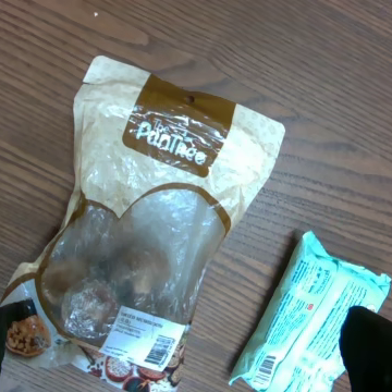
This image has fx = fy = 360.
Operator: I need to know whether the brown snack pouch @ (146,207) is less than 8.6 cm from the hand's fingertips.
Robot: No
